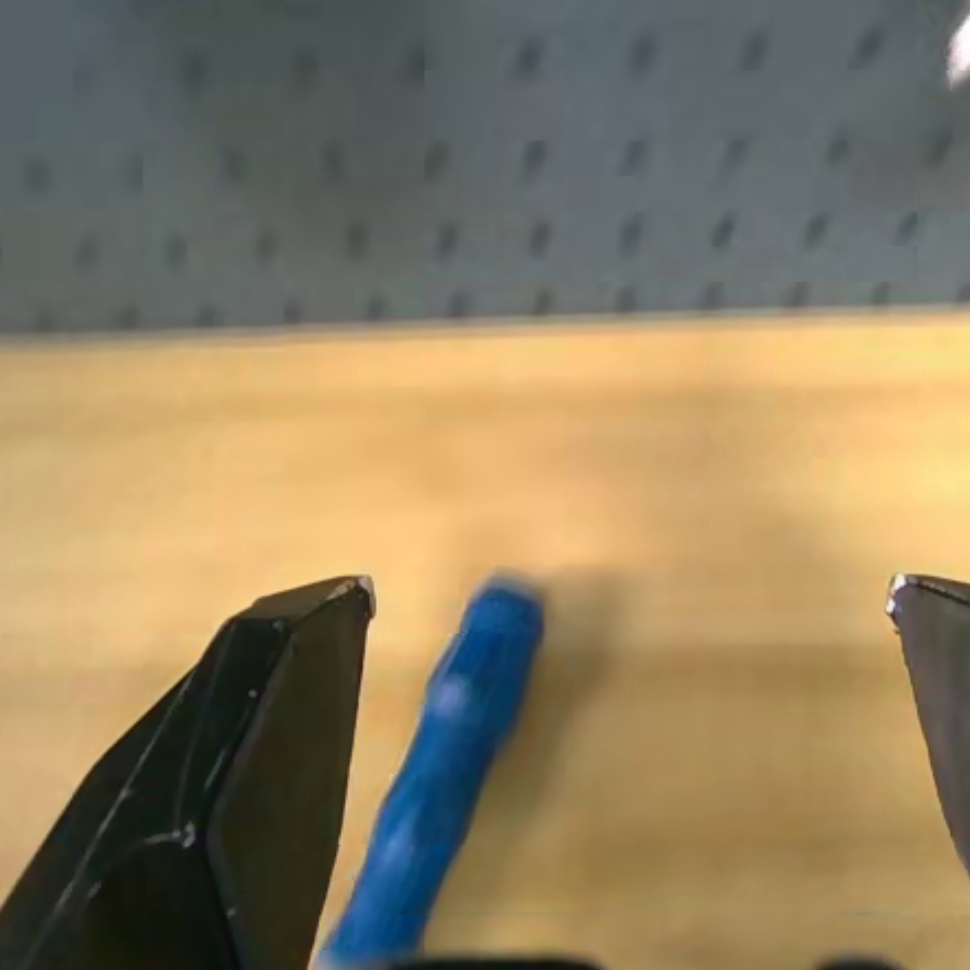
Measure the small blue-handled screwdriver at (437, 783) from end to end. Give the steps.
Real size: about 8.6 cm
Edges: (360, 965), (522, 587)
Size in pixels = sqrt((522 - 360)^2 + (965 - 587)^2) = 411 px
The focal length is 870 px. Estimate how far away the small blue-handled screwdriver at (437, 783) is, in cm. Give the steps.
Depth = focal length * real size / size in pixels = 870 * 8.6 / 411 = 18.2 cm
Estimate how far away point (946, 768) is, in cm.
9.4
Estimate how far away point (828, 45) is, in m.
0.187
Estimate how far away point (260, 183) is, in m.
0.220
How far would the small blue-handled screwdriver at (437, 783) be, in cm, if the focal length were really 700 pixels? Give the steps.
Depth = focal length * real size / size in pixels = 700 * 8.6 / 411 = 14.6 cm
